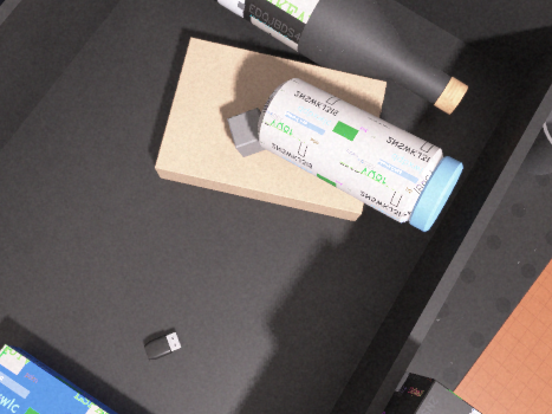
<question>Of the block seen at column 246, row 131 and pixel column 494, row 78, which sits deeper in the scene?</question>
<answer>Pixel column 494, row 78 is the farther one.</answer>
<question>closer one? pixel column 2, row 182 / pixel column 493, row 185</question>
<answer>Pixel column 493, row 185 is the nearer one.</answer>
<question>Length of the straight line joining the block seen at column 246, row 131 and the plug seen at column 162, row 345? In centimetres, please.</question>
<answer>19.8 cm or so.</answer>
